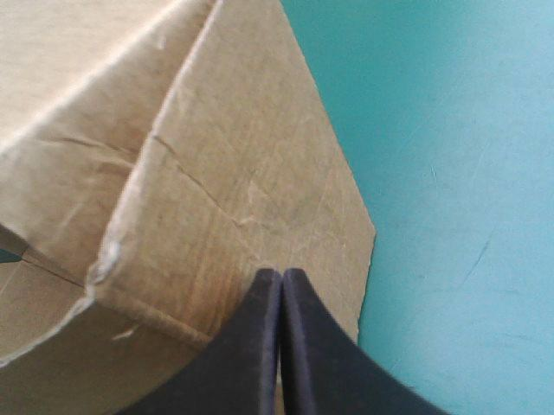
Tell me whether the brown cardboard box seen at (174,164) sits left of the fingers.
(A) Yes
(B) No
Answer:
A
